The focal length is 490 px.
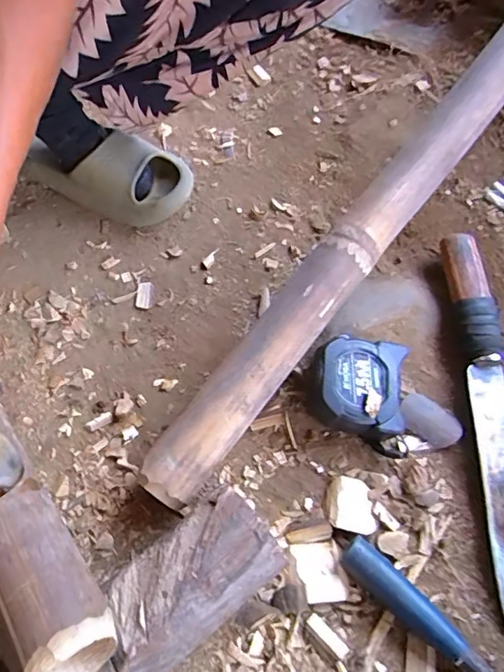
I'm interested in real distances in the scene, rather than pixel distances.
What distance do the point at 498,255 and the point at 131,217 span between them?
399 millimetres

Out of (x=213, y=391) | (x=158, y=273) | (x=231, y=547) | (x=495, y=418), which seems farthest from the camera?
(x=158, y=273)

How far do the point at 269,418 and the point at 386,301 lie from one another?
17.2 cm

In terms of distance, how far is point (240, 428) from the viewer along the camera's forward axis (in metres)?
0.392

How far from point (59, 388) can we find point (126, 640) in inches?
8.98

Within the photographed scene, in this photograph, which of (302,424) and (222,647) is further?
(302,424)

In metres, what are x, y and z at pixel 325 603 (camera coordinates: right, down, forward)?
(0.056, 0.204, 0.378)

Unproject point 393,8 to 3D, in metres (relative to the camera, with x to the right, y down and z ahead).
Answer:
(0.205, -0.475, 0.732)

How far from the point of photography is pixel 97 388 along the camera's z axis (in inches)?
18.03

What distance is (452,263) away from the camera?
1.643 ft

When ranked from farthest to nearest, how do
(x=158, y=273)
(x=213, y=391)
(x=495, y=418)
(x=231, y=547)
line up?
(x=158, y=273) > (x=495, y=418) > (x=213, y=391) > (x=231, y=547)

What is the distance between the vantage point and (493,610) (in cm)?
38.1

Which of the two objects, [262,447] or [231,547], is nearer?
[231,547]

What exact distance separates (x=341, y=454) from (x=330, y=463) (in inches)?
0.53

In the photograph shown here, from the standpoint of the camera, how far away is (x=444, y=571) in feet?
1.302

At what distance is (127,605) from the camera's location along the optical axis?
326 mm

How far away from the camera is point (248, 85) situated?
0.678 meters

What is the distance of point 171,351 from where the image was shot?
18.86 inches

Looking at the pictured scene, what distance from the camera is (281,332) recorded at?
40.7 cm

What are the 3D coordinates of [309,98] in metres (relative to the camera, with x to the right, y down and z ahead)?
(0.076, -0.317, 0.665)

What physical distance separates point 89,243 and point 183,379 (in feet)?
0.644

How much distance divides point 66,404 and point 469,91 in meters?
0.469
